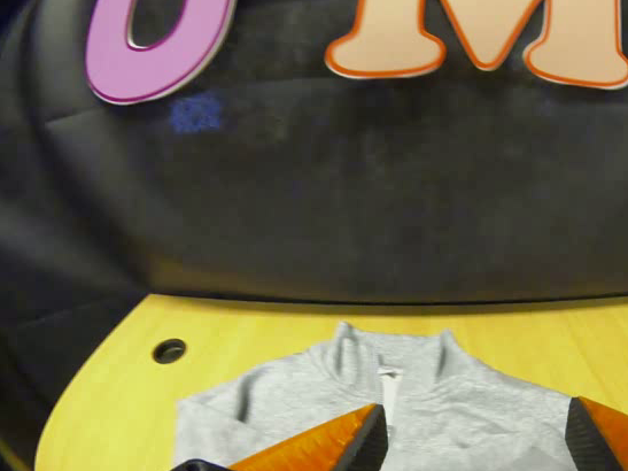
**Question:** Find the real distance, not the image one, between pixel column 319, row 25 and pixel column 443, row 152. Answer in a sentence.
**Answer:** Between pixel column 319, row 25 and pixel column 443, row 152, the distance is 20.5 cm.

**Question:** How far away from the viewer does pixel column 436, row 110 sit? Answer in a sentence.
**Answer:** Pixel column 436, row 110 appears at a camera distance of 34.1 cm.

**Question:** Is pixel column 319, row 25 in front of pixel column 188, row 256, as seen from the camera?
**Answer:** yes

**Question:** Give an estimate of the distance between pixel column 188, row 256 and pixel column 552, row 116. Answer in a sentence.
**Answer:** Measured in 3D, the distance from pixel column 188, row 256 to pixel column 552, row 116 is 50.5 cm.

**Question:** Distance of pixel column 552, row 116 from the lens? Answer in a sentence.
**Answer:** The camera sees pixel column 552, row 116 at a depth of 30.4 cm.

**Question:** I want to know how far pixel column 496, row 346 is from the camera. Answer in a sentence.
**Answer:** The scene depth at pixel column 496, row 346 is 35.8 cm.

